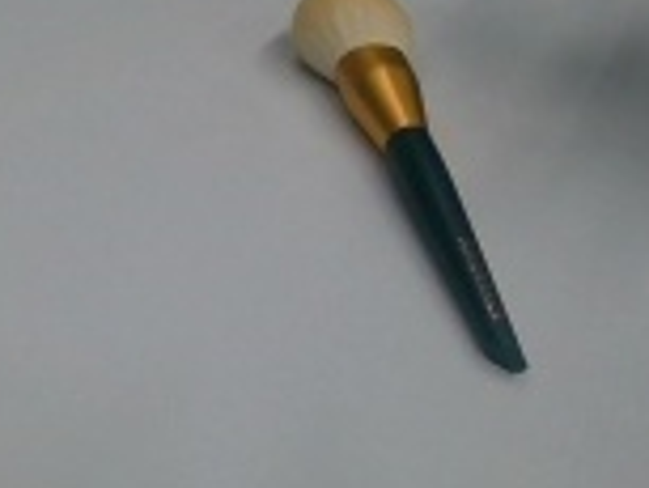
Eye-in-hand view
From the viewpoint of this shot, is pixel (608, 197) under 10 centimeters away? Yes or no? No.
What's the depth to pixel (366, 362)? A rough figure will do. 26 centimeters, roughly.
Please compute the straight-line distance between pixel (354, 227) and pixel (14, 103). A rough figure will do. 13 centimeters
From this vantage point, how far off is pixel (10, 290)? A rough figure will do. 25 centimeters or so.
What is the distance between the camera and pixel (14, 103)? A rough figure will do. Depth: 32 centimeters.
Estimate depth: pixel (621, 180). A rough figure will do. Around 36 centimeters.
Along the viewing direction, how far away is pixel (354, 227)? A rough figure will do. 31 centimeters or so.
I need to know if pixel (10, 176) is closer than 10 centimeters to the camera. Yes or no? No.
